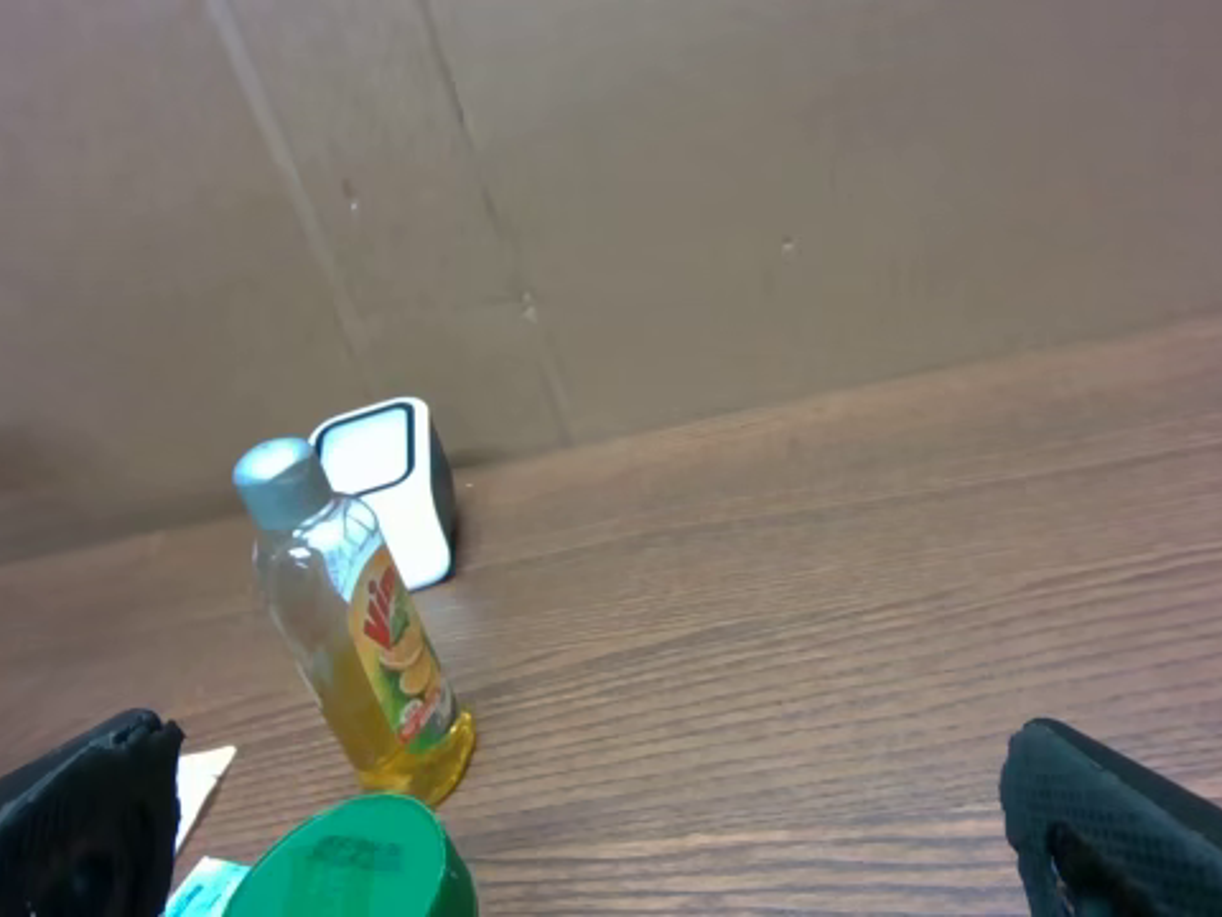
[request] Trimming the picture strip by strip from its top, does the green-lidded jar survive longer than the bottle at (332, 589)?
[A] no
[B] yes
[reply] B
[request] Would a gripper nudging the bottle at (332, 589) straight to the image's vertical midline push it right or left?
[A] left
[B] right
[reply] B
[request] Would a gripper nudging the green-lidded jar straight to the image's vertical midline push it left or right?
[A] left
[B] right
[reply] B
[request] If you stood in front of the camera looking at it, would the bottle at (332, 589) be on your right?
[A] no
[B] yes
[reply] B
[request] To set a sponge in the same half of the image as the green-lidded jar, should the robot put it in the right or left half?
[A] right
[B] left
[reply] B
